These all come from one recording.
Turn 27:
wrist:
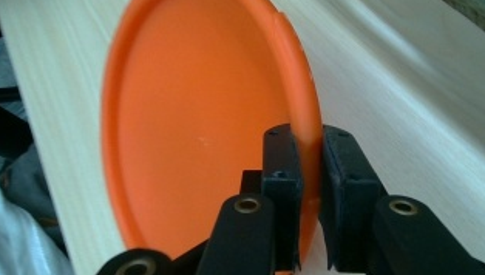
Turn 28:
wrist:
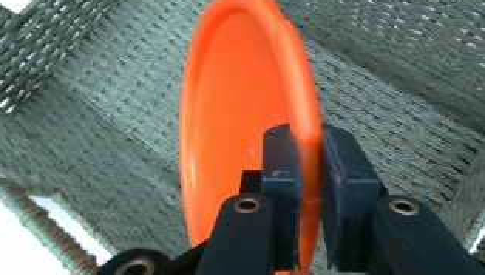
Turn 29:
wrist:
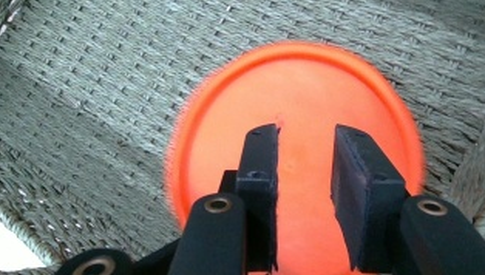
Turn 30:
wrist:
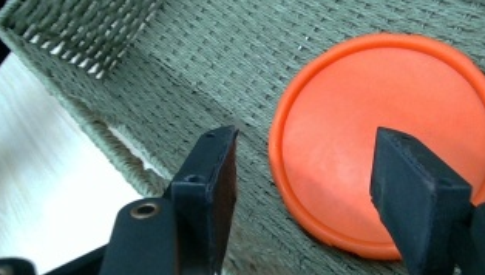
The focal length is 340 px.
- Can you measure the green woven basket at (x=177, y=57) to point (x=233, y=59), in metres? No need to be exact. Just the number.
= 0.07
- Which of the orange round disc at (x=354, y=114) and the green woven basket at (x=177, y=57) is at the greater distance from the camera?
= green woven basket
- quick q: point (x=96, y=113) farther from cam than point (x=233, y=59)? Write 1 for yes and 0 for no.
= 0
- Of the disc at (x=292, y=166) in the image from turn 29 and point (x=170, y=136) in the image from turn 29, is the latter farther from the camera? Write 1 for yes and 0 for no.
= 1
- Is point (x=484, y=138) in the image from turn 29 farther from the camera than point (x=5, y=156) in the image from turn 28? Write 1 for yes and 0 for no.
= 0
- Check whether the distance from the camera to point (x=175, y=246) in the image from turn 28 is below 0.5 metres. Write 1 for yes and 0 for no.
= 1
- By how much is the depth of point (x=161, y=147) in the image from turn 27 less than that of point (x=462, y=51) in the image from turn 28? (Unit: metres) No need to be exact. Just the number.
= 0.05
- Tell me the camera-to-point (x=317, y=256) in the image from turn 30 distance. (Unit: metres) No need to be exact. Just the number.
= 0.23
